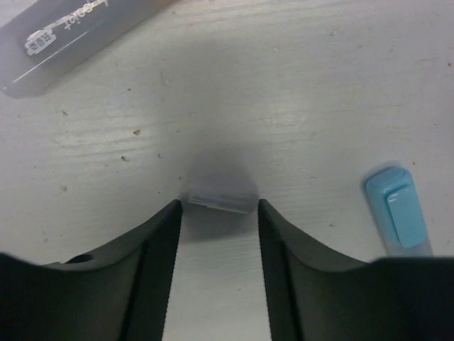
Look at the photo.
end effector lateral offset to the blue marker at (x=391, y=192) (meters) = right by 0.093
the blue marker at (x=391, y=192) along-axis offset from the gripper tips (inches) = 0.3
